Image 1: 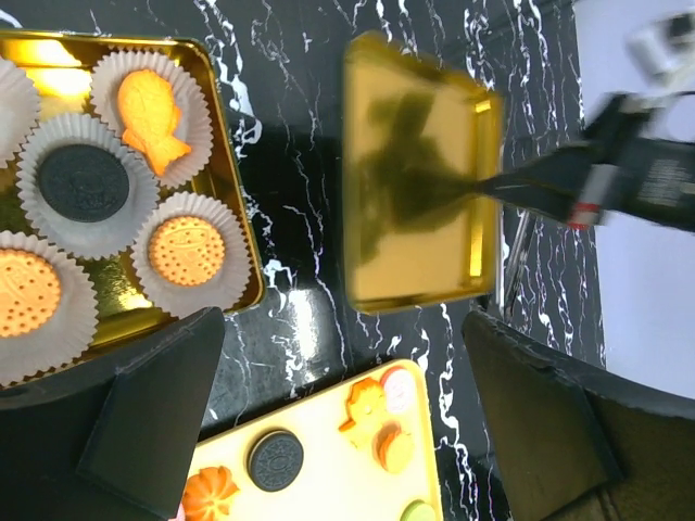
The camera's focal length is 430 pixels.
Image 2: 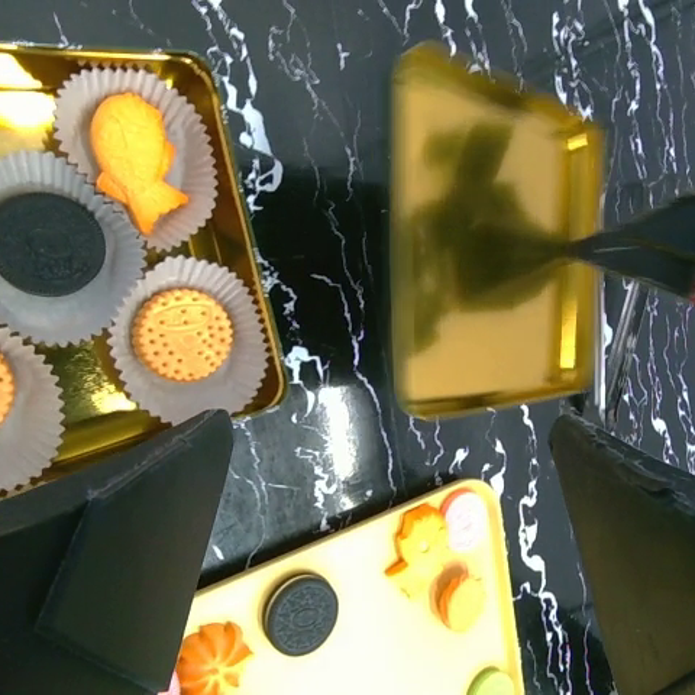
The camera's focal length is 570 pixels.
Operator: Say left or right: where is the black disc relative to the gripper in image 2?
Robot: left
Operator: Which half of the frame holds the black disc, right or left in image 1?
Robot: left
